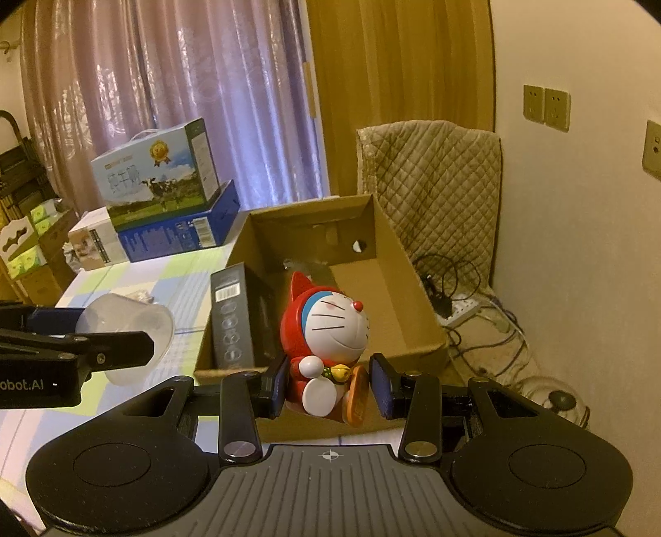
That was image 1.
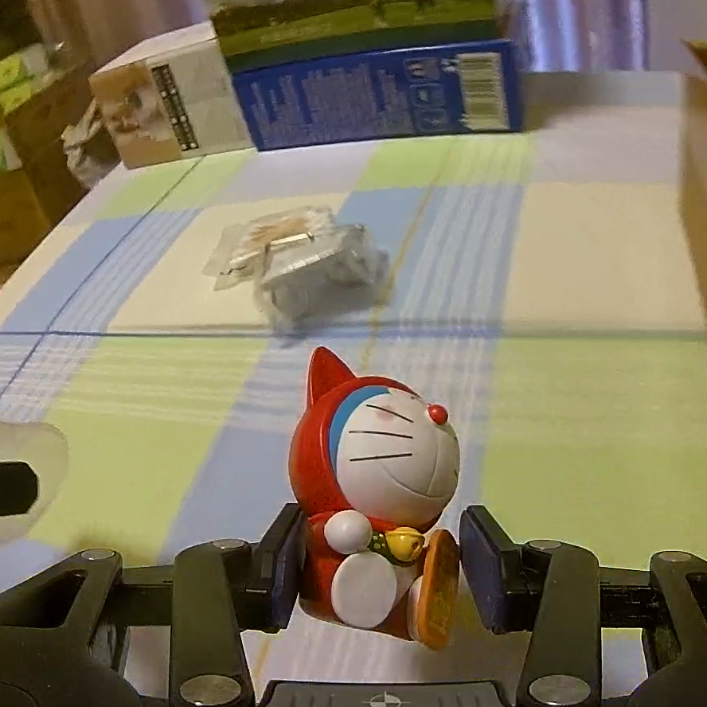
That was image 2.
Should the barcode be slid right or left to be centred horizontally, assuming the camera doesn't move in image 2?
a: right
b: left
b
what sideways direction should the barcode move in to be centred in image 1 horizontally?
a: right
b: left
a
